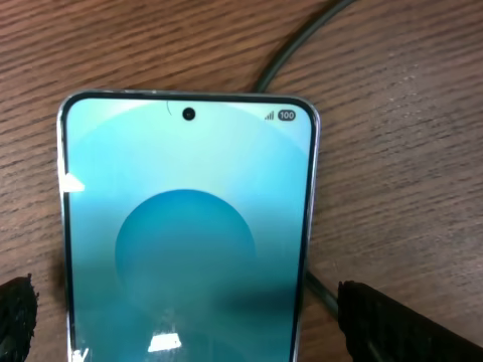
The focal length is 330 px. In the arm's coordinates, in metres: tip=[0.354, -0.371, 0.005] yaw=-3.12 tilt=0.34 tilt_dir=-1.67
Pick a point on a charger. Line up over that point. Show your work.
Charger: at (282, 58)
Where the gripper would land: (190, 295)
Error right in the picture ≈ 0.028 m
Error up in the picture ≈ 0.070 m
Picture right, in the arm's axes = (cos(yaw), sin(yaw)) = (cos(-3.12), sin(-3.12)) = (-1.000, -0.022)
Picture up, in the arm's axes = (-sin(yaw), cos(yaw)) = (0.022, -1.000)
Move = error right · picture right + error up · picture up = 0.028 · (-1.000, -0.022) + 0.070 · (0.022, -1.000) = (-0.026, -0.071) m
Target = tip + move = (0.354, -0.371) + (-0.026, -0.071) = (0.328, -0.442) m
Length of the move = √((-0.026)² + (-0.071)²) = 0.076 m
Lined up to begin with (within 0.02 m)? 0.076 ≥ 0.02, so no
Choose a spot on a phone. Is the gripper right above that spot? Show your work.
Phone: at (188, 250)
Where the gripper would land: (190, 295)
Error right in the picture ≈ -0.001 m
Error up in the picture ≈ 0.014 m
Picture right, in the arm's axes = (cos(yaw), sin(yaw)) = (cos(-3.12), sin(-3.12)) = (-1.000, -0.022)
Picture up, in the arm's axes = (-sin(yaw), cos(yaw)) = (0.022, -1.000)
Move = error right · picture right + error up · picture up = -0.001 · (-1.000, -0.022) + 0.014 · (0.022, -1.000) = (0.001, -0.014) m
Target = tip + move = (0.354, -0.371) + (0.001, -0.014) = (0.355, -0.385) m
Length of the move = √(0.001² + (-0.014)²) = 0.014 m
Lined up (within 0.02 m)? 0.014 < 0.02, so yes
